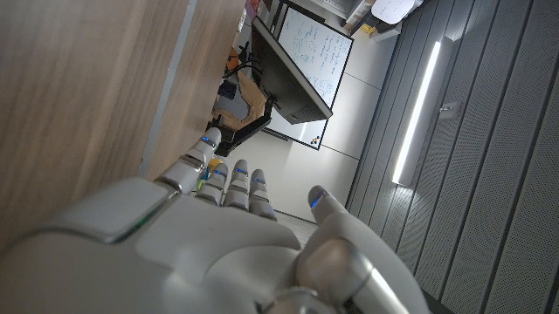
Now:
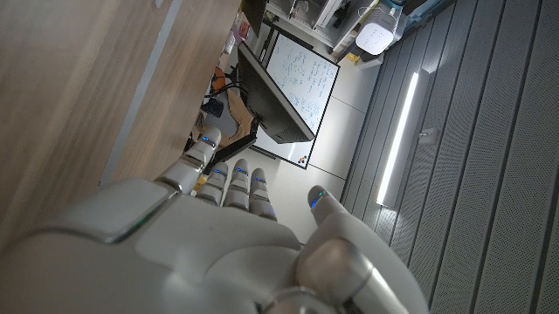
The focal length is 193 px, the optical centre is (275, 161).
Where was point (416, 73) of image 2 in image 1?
[438, 42]
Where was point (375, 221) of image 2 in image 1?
[389, 201]
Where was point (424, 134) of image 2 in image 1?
[446, 109]
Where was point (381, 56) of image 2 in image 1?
[399, 25]
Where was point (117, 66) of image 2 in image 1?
[154, 41]
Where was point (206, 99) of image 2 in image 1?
[222, 80]
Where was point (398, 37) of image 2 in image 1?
[419, 1]
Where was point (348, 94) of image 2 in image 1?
[362, 70]
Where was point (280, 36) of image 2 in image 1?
[290, 10]
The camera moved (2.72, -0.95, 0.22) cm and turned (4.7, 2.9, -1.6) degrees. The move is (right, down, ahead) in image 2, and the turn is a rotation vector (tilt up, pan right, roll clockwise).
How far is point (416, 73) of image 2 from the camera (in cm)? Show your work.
In image 1: (438, 42)
Lens distortion: small, but non-square pixels can throw off triangulation
Estimated depth: about 189.1 cm
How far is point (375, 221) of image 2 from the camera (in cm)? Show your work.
In image 1: (389, 201)
Lens distortion: small
Corrected for the turn = (389, 201) rotated by (-4.7, -2.9, 1.6) degrees = (377, 220)
Shift in x = 377 - 375 = 2 px, too small to triangulate
Estimated depth: about 190.2 cm
